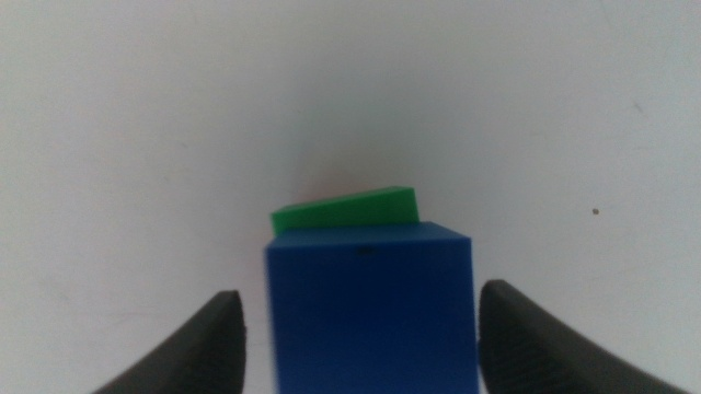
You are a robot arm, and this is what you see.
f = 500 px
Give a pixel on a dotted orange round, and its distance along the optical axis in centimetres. I can't find the dotted orange round in this picture.
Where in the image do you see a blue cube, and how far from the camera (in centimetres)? [371, 317], 11.4 centimeters
